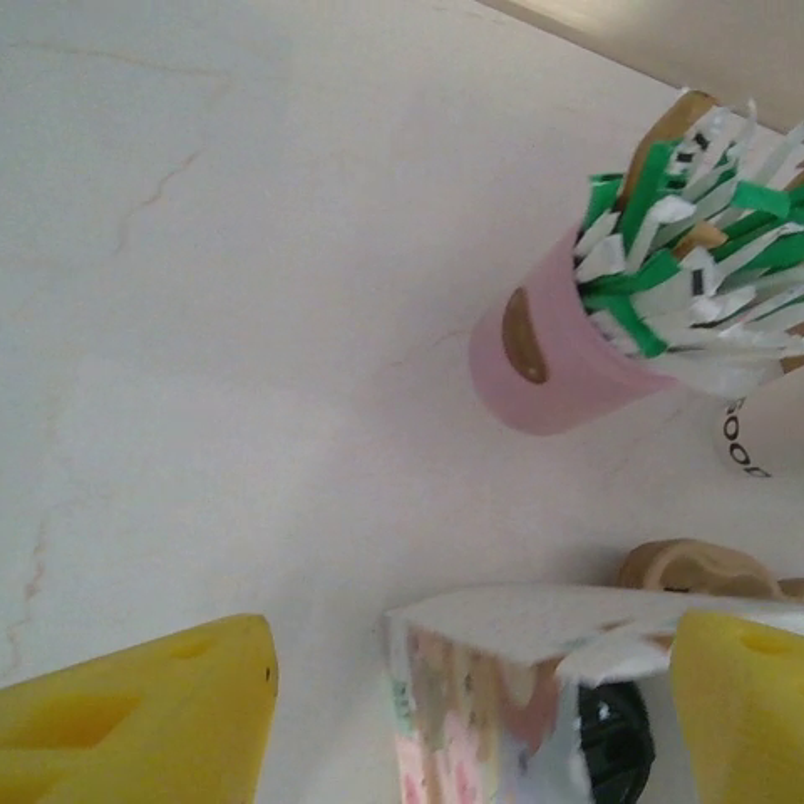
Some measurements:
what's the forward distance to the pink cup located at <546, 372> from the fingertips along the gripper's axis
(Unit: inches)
around 10.9 inches
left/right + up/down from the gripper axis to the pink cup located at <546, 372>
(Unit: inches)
right 1.7 inches and down 3.0 inches
